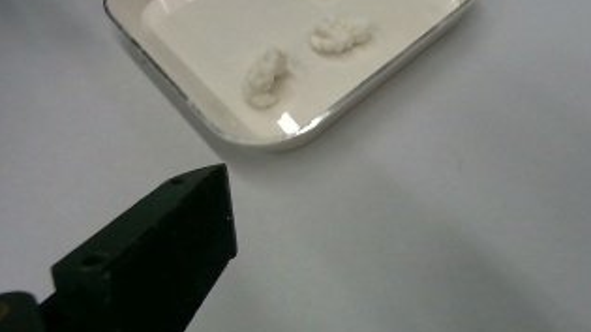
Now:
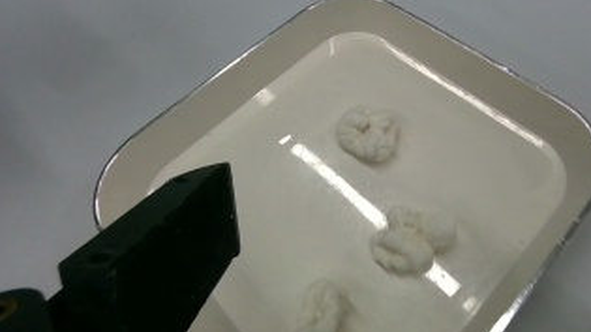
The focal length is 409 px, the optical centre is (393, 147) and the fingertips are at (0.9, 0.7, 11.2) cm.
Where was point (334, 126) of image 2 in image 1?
out of view
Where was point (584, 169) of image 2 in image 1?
out of view
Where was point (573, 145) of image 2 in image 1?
out of view
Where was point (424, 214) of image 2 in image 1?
[349, 17]
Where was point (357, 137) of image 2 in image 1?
out of view
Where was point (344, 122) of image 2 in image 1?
out of view
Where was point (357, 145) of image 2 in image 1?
out of view
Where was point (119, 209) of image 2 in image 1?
[121, 13]
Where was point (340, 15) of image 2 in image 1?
out of view
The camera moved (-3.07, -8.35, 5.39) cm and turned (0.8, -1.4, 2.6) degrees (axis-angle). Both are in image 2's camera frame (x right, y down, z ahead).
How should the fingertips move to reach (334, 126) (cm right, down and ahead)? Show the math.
In image 1: out of view, so can't triangulate
Depth by eye ≈ 17.8 cm
Right of the camera = (x - centre x) × depth / focal length = (334 - 393) × 17.8 / 409 = -2.6 cm
Down from the camera = (y - centre y) × depth / focal length = (126 - 147) × 17.8 / 409 = -0.9 cm
Offset = (right, down, depth) - fingertips = (-2.6, -0.9, 17.8) - (0.9, 0.7, 11.2) = (-3.5, -1.6, 6.6) cm
Between the fingers? no
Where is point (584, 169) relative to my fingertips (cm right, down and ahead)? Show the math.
In image 1: out of view, so can't triangulate
Depth by eye ≈ 14.6 cm
Right of the camera = (x - centre x) × depth / focal length = (584 - 393) × 14.6 / 409 = 6.8 cm
Down from the camera = (y - centre y) × depth / focal length = (169 - 147) × 14.6 / 409 = 0.8 cm
Offset = (right, down, depth) - fingertips = (6.8, 0.8, 14.6) - (0.9, 0.7, 11.2) = (5.9, 0.1, 3.4) cm
Between the fingers? no
